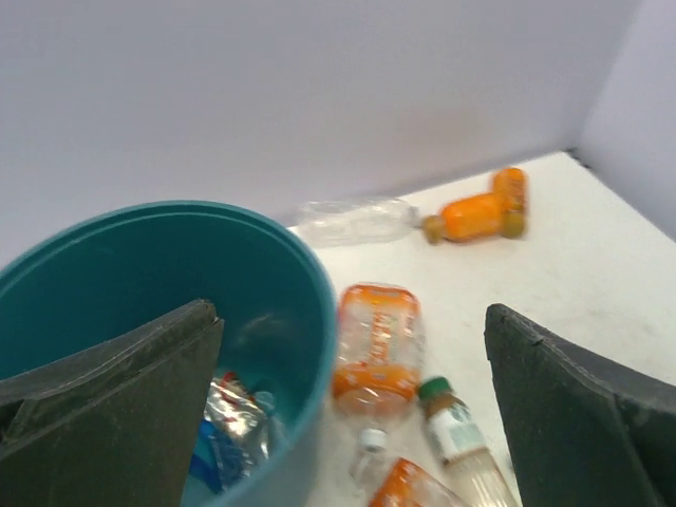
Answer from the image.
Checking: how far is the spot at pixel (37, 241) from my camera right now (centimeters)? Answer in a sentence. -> The distance between the lens and the spot at pixel (37, 241) is 60.1 centimeters.
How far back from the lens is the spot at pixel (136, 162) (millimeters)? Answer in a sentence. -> Looking through the camera, the spot at pixel (136, 162) is about 577 millimeters away.
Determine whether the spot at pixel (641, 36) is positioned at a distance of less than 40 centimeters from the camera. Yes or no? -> No
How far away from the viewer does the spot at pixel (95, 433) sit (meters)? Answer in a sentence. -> Along the camera's viewing axis, the spot at pixel (95, 433) is 0.085 meters out.
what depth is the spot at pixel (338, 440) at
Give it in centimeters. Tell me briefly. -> The spot at pixel (338, 440) sits 51.3 centimeters from the camera.
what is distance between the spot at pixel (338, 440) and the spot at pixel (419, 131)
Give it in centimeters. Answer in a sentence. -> The actual distance between the spot at pixel (338, 440) and the spot at pixel (419, 131) is close to 47.4 centimeters.
